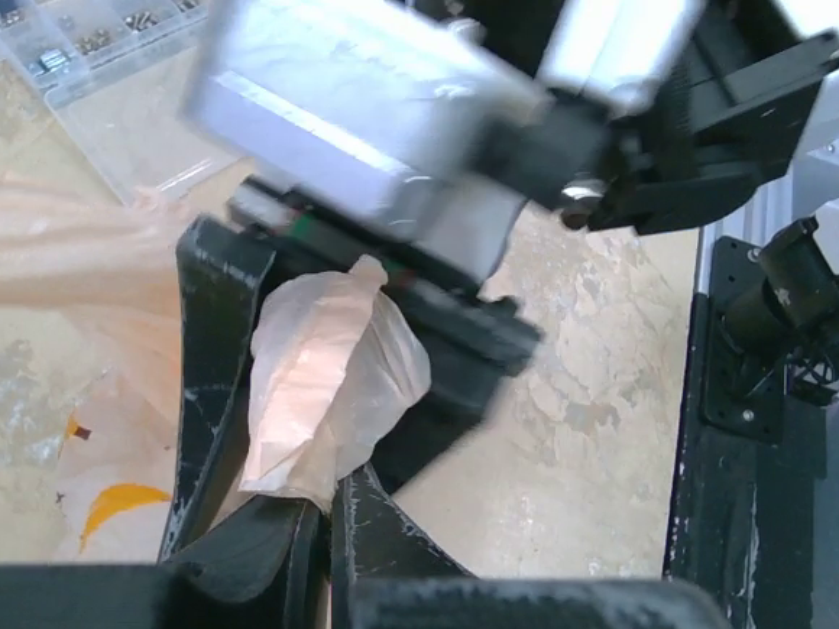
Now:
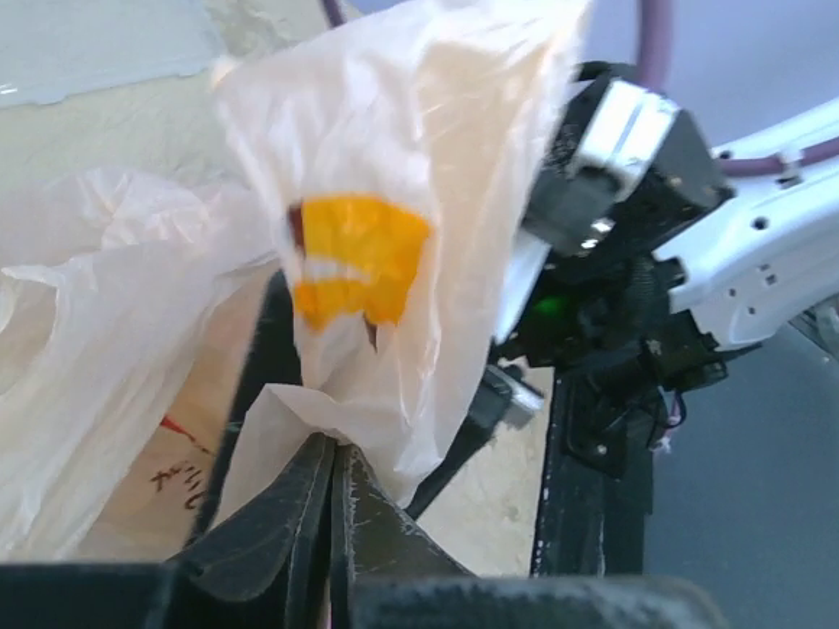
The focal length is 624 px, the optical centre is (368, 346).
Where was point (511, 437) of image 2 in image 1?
[637, 414]
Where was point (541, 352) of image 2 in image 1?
moved
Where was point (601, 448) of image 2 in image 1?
[747, 415]
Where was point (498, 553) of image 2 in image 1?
[627, 533]
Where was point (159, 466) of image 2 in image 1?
hidden
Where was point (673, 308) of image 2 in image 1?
moved
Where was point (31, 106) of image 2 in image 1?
[165, 204]
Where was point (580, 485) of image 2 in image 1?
[725, 455]
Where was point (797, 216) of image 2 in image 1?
moved
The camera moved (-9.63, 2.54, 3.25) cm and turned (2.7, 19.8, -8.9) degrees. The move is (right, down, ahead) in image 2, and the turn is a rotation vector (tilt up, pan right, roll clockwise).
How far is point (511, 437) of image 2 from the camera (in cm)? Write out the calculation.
Match in image 1: (637, 414)
Lens distortion: small
Corrected for the turn = (637, 414) rotated by (-2.7, -19.8, 8.9) degrees = (394, 460)
Parallax in x = 394 - 511 = -117 px
Pixels from centre = 394 - 368 = 26 px
Depth = (focal length * move right - pixels from centre * move ahead) / parallax = (624 * (-9.63) - 26 * 3.25) / (-117) = (-6009.12 - 84.5) / (-117) = -6093.62 / (-117) = 52.1 cm
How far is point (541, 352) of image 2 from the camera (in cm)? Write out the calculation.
Match in image 1: it moved, so can't triangulate
Estimated depth: about 28.3 cm
